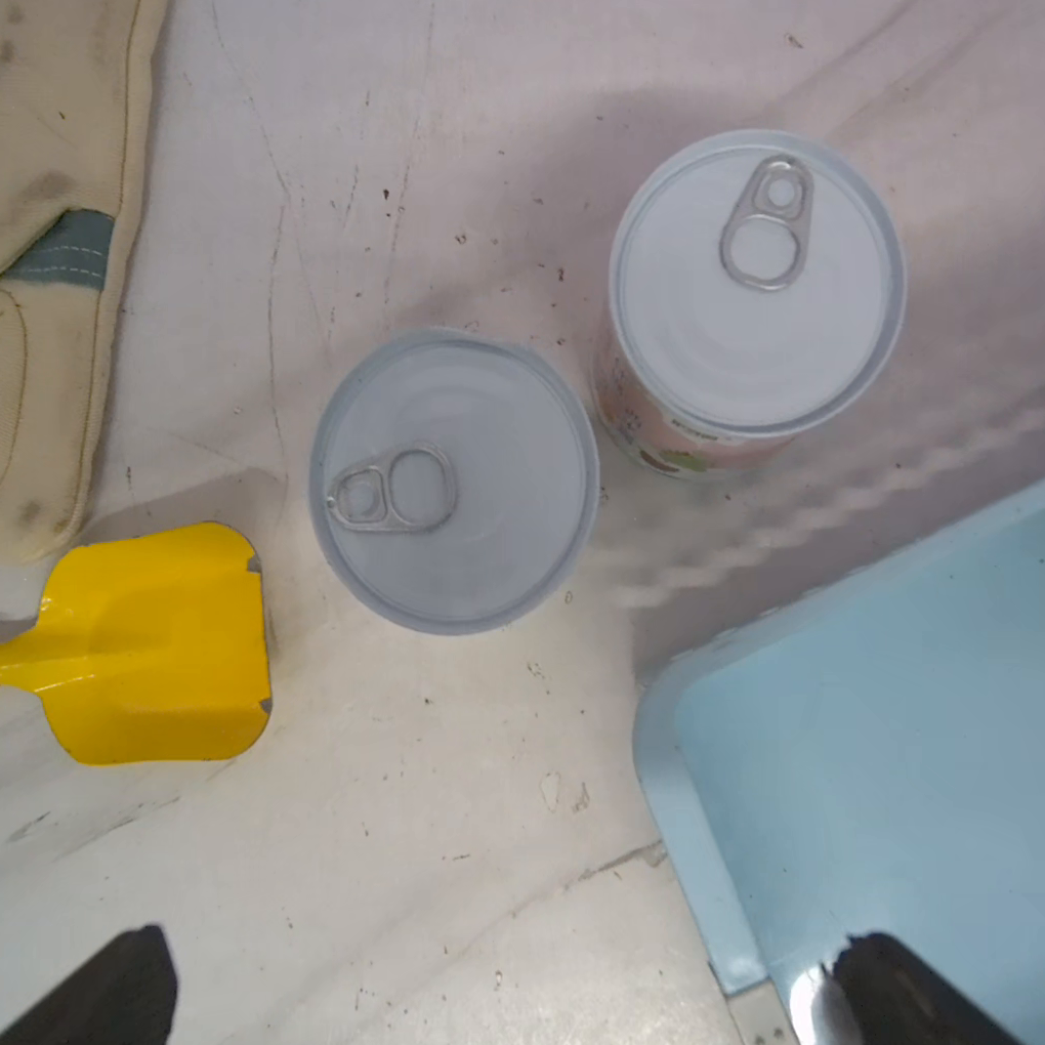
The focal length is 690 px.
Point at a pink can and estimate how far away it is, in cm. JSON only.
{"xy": [757, 259], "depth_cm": 17.8}
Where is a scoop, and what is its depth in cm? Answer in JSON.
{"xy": [142, 656], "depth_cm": 23.3}
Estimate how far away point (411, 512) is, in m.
0.178
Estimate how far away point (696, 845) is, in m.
0.147
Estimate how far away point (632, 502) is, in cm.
23.5
